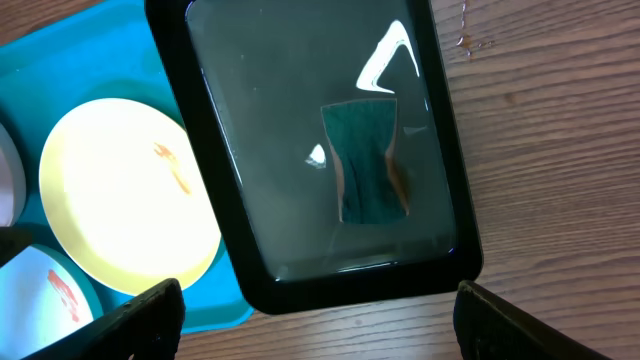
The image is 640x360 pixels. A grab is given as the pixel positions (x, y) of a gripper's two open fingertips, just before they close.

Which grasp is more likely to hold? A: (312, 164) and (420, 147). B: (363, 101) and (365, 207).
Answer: A

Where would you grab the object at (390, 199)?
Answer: [[322, 165], [408, 154]]

